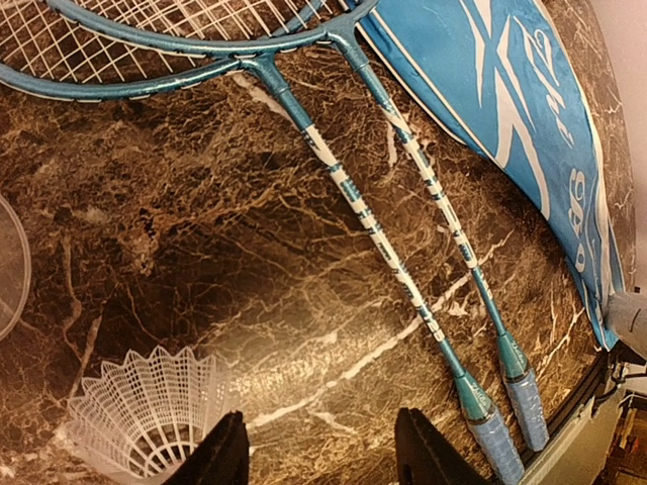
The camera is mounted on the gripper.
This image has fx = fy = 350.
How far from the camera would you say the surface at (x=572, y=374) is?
Around 33.8 cm.
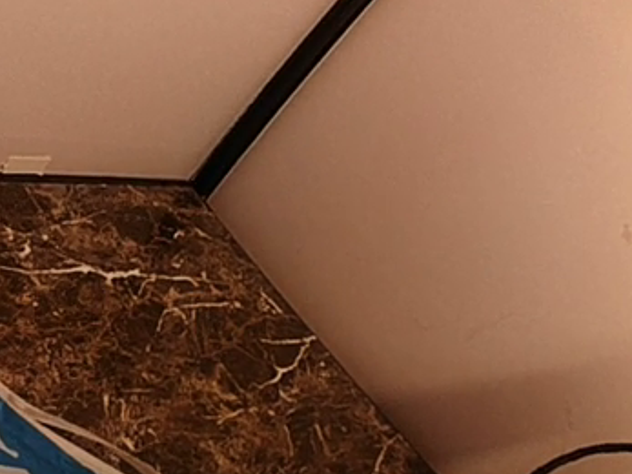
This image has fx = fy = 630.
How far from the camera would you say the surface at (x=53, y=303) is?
Around 55.8 cm.
